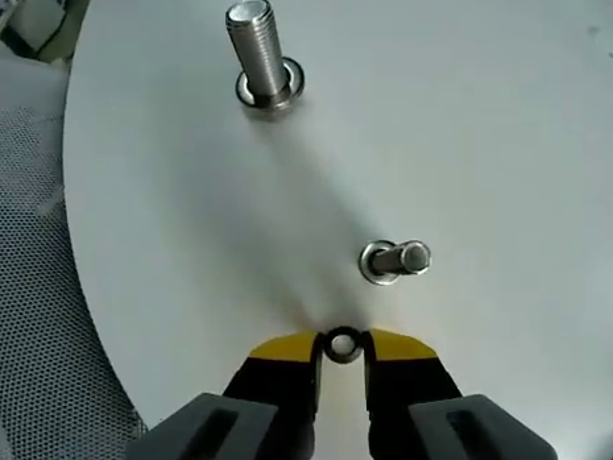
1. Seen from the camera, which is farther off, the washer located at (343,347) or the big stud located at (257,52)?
the washer
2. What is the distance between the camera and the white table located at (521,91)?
approx. 133 millimetres
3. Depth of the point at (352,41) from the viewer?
approx. 147 millimetres
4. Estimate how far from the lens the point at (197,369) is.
approx. 128 millimetres
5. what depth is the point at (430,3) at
approx. 149 millimetres
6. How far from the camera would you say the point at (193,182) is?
approx. 141 millimetres
